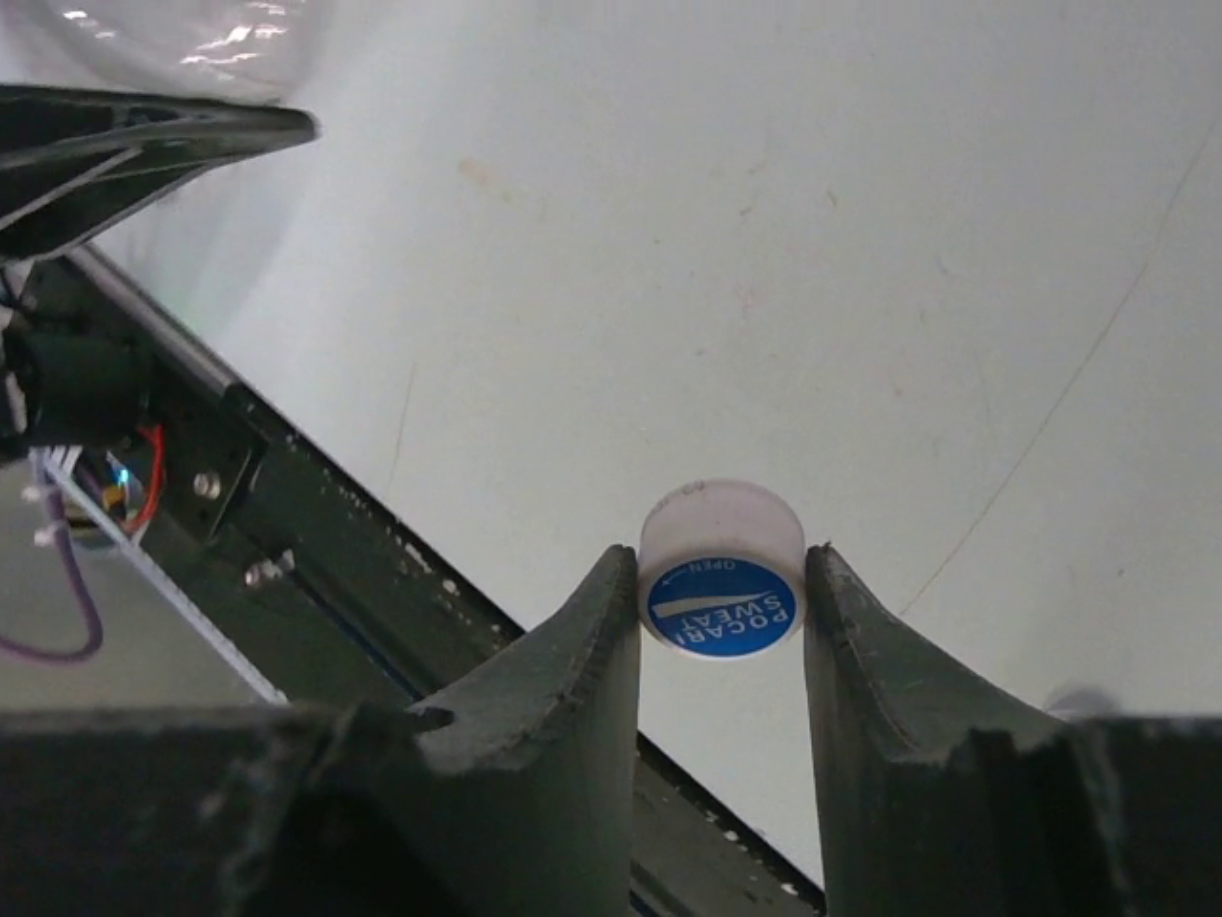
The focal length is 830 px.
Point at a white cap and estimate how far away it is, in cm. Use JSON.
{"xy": [724, 535], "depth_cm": 12.6}
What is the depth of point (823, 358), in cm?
34.2
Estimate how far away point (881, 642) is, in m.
0.10
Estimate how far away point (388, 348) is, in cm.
41.2
